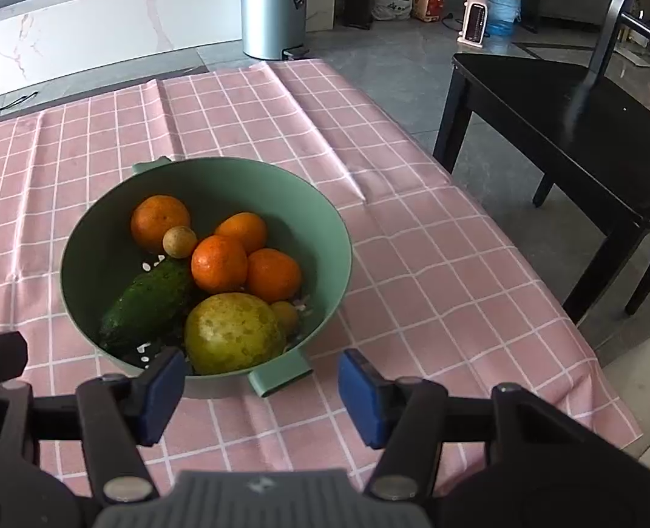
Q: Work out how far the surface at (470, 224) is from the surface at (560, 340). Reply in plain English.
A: Straight-line distance, the surface at (470, 224) to the surface at (560, 340): 15.3 cm.
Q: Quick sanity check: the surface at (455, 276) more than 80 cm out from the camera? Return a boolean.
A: False
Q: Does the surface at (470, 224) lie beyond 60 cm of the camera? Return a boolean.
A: False
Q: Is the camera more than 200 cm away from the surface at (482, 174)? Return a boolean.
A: False
